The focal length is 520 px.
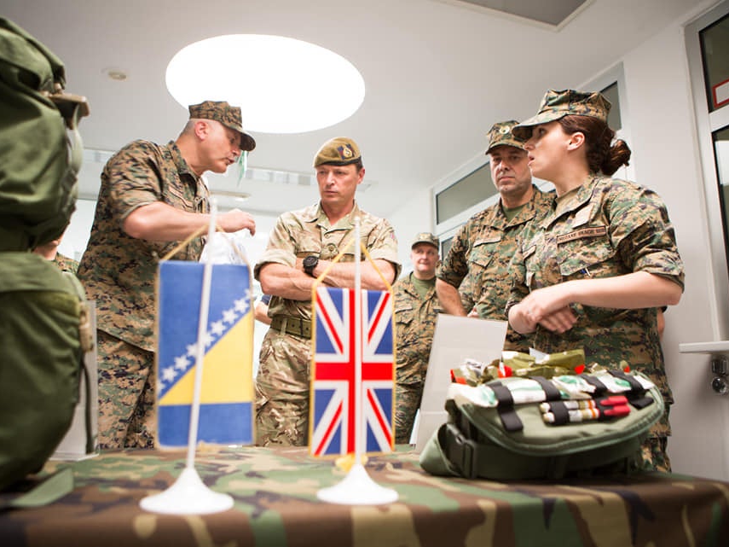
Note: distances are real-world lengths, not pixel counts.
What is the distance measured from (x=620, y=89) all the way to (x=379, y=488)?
11.2 ft

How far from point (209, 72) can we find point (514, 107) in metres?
2.28

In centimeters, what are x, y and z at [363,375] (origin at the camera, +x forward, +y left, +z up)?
(78, 0, -15)

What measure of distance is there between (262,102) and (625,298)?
3.36m

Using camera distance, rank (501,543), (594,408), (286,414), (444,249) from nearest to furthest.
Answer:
(501,543) < (594,408) < (286,414) < (444,249)

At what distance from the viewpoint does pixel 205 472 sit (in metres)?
0.82

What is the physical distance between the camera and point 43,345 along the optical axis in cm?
66

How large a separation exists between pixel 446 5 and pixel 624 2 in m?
0.94

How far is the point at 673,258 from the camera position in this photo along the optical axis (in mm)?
1239

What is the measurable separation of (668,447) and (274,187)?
177 inches

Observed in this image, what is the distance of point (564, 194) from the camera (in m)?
1.64

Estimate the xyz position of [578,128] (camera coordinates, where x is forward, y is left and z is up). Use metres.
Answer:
(1.62, -0.66, 0.45)

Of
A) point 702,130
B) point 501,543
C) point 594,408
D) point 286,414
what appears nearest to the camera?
point 501,543

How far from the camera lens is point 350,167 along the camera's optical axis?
207 cm

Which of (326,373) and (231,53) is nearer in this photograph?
(326,373)

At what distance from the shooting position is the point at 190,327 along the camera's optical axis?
69 centimetres

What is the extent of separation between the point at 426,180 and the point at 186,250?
171 inches

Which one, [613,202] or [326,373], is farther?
[613,202]

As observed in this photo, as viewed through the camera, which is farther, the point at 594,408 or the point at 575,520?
the point at 594,408

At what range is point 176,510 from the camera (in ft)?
1.89

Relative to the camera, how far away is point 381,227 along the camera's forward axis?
199 cm

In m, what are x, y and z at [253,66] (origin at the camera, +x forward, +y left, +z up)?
(3.44, 0.74, 1.37)

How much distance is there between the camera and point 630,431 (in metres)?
0.86
